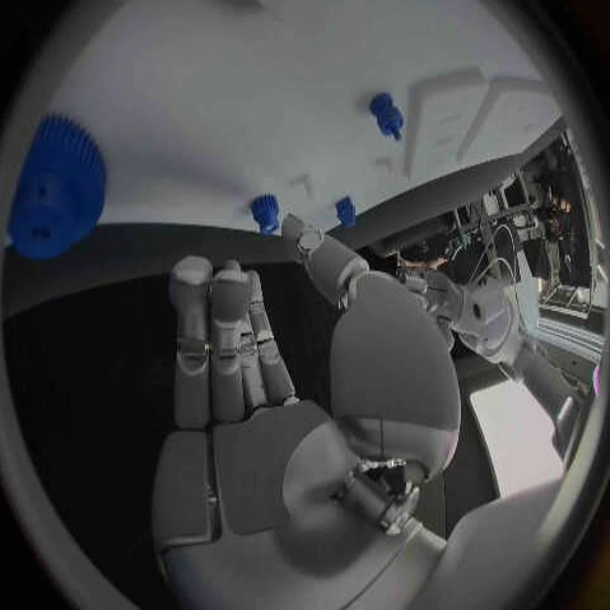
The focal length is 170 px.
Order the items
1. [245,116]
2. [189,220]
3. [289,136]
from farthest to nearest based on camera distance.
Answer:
[189,220] → [289,136] → [245,116]

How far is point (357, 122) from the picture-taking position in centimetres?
7.6

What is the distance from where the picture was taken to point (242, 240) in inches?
7.93

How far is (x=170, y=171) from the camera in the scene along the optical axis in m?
0.060

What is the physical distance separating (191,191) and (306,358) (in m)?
1.017

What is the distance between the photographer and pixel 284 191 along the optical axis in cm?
12.6

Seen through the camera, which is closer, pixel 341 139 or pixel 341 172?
pixel 341 139

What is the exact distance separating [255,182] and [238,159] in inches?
0.95

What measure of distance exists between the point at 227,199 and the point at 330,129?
0.256 feet

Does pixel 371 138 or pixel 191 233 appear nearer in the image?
pixel 371 138

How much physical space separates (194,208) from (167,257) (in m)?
0.095

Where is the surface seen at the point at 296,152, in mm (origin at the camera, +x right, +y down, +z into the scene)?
(-5, -75, 89)

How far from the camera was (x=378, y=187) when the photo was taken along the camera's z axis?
170 millimetres

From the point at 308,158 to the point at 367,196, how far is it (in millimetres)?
119

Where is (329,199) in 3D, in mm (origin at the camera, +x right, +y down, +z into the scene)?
(26, -89, 167)

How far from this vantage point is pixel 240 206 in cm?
12.1

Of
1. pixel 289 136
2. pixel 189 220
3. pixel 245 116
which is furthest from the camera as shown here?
pixel 189 220

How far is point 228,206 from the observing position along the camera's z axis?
11.4 centimetres

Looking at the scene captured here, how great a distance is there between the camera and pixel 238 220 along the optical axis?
5.45 inches

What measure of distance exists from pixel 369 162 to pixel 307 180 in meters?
0.055

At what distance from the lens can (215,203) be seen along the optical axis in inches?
4.04

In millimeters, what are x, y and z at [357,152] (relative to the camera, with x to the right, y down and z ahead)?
(39, -89, 103)

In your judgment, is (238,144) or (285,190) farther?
(285,190)
